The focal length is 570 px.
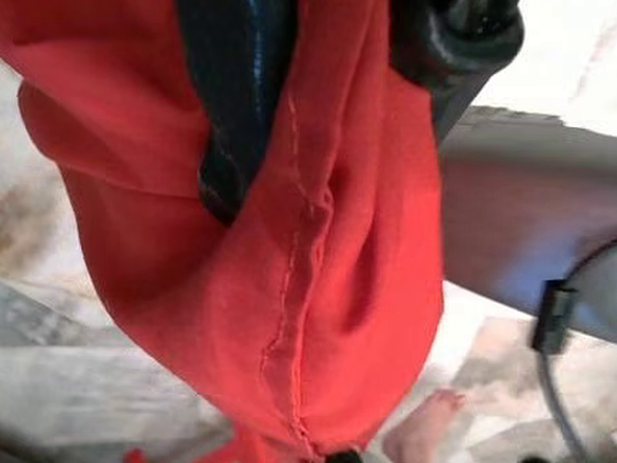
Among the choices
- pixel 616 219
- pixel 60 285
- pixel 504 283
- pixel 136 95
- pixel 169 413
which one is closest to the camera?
pixel 136 95

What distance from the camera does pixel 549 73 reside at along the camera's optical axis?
96.4cm

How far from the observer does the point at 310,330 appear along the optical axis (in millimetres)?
70

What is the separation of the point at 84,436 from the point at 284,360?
3.944 feet

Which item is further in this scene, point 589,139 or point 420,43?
point 589,139

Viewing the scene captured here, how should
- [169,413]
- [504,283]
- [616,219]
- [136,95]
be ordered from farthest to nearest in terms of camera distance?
1. [169,413]
2. [504,283]
3. [616,219]
4. [136,95]

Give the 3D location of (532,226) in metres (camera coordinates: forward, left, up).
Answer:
(0.249, -0.097, 0.002)

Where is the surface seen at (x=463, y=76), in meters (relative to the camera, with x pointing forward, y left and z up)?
(0.068, -0.018, 0.018)

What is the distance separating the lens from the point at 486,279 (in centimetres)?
27.8

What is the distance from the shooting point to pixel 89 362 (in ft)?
3.282

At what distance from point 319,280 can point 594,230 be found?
205mm

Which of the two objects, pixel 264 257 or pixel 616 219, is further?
pixel 616 219

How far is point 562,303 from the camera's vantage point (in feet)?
0.786

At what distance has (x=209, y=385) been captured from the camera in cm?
8.8

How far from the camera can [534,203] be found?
0.249 metres

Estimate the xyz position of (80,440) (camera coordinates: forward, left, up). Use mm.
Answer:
(1115, 466, -429)

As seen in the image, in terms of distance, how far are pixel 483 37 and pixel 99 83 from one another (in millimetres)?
61

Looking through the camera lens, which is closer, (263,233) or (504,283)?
(263,233)

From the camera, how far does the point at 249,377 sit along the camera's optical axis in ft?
0.255

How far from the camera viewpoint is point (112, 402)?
42.37 inches

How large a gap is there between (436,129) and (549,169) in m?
0.193

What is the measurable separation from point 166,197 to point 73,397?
1080mm
